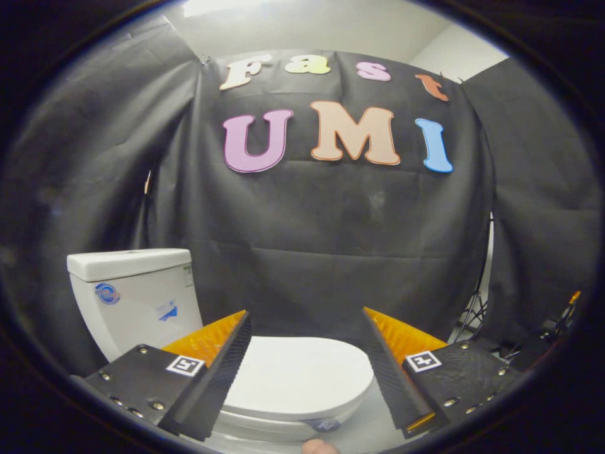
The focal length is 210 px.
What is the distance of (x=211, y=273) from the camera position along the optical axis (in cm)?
70.1

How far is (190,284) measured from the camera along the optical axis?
1.723 feet

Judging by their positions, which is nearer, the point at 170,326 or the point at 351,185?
the point at 170,326

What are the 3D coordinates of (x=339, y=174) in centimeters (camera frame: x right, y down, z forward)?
(12.6, -20.3, 67.5)

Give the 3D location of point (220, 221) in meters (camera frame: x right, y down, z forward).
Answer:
(-0.291, -0.026, 0.698)

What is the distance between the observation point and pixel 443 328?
63.2cm

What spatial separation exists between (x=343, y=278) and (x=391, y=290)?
7.27 inches

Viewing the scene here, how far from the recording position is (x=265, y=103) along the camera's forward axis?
0.708 metres

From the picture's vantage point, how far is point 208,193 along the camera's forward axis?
0.708m

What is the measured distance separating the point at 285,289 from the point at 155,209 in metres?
0.642

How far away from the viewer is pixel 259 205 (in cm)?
68.4

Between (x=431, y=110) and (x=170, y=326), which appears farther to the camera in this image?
(x=431, y=110)

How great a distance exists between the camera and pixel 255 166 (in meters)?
0.699

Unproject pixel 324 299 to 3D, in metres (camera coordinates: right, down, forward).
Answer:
(0.074, 0.283, 0.665)

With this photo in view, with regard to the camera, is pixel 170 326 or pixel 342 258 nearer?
pixel 170 326

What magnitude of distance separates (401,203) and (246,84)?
909mm

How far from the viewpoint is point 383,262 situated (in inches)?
25.82

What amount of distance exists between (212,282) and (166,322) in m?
0.315

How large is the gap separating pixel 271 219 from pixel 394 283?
0.493m

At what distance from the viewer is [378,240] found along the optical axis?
0.660 m

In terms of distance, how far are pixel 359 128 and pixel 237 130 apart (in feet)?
1.547
